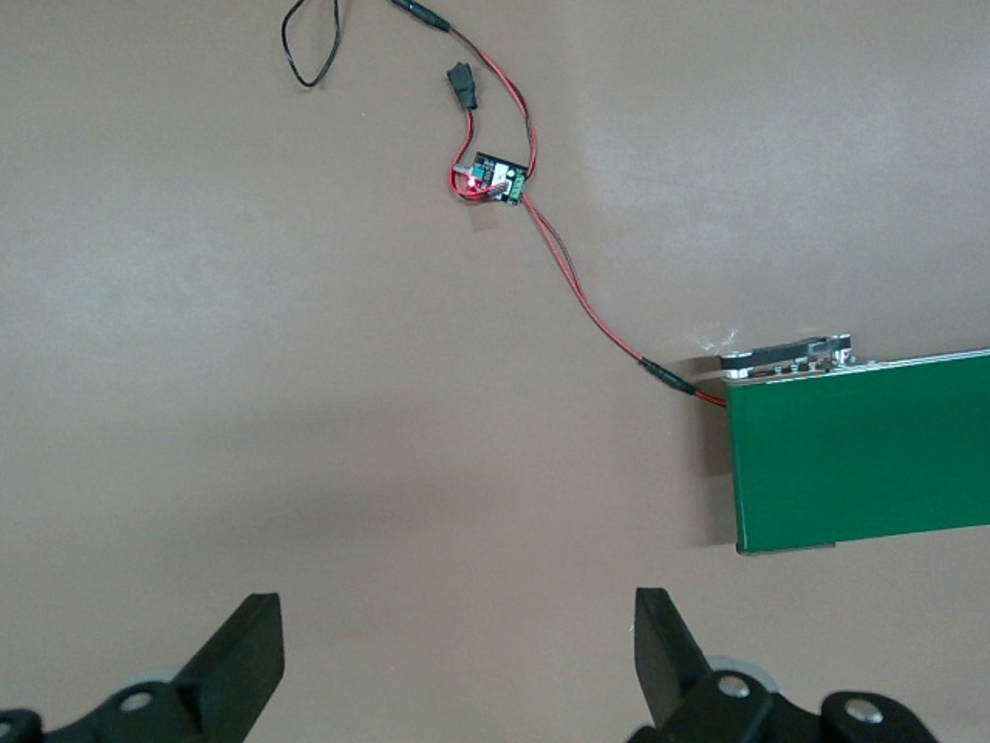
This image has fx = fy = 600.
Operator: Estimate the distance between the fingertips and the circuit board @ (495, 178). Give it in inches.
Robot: around 17.6in
